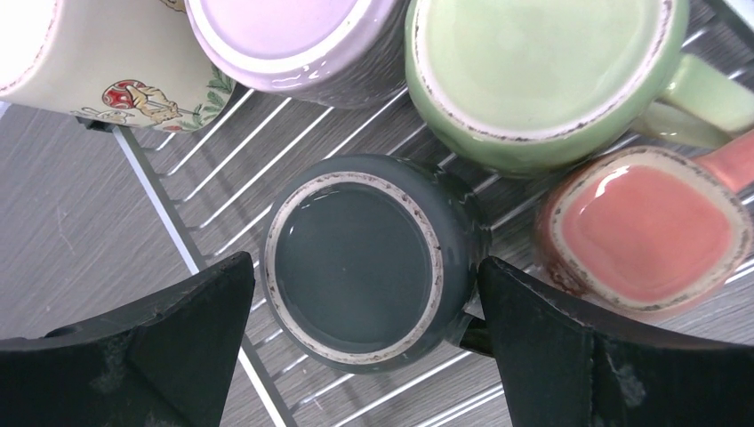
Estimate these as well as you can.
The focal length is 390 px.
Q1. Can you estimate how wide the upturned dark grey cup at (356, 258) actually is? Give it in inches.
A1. 3.0 in

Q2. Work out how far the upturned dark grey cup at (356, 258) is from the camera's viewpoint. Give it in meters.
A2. 0.129 m

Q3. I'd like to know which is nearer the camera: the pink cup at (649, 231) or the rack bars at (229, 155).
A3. The pink cup

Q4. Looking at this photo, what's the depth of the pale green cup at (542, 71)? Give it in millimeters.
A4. 110 mm

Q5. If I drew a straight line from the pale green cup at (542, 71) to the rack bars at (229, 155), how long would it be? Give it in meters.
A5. 0.262 m

